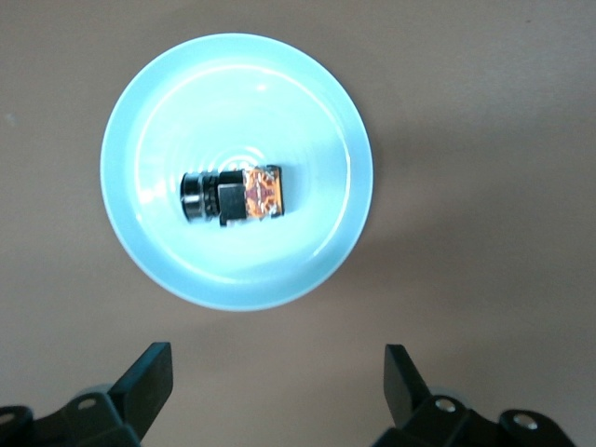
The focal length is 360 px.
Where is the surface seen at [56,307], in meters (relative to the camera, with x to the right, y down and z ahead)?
(-0.194, 0.064, 0.284)

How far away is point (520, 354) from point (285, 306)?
187 mm

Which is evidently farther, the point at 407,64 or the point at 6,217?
the point at 6,217

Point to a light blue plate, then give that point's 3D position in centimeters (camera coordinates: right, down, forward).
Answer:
(141, 112), at (-11.0, -7.9, 24.7)

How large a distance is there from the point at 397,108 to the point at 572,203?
145 mm

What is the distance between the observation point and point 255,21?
24.6 cm

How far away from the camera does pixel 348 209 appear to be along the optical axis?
25.4cm

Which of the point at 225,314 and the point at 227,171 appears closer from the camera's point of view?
the point at 227,171

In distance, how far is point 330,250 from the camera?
10.23 inches

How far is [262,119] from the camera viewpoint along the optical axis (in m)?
0.251

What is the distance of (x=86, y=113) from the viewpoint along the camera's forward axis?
259 mm

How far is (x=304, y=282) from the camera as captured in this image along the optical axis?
0.262 m

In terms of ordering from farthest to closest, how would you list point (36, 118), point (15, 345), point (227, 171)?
point (15, 345)
point (36, 118)
point (227, 171)

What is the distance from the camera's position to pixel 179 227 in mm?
265

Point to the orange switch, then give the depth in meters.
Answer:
(244, 195), 0.234 meters

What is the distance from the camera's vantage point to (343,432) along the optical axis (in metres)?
0.295

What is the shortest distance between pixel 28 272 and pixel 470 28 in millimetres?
371

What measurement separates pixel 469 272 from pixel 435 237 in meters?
0.038

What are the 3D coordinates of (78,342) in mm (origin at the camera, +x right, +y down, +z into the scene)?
(-179, 92, 288)
